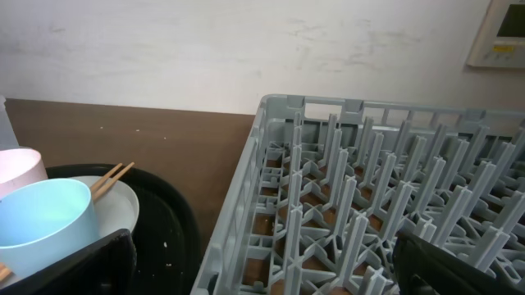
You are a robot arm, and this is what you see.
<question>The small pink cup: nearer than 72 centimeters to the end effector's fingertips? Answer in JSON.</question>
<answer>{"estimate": true}</answer>
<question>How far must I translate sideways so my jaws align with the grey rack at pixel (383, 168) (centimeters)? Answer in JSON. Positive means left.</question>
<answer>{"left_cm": -14.2}</answer>
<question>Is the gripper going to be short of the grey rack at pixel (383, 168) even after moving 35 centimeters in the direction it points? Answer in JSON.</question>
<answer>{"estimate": false}</answer>
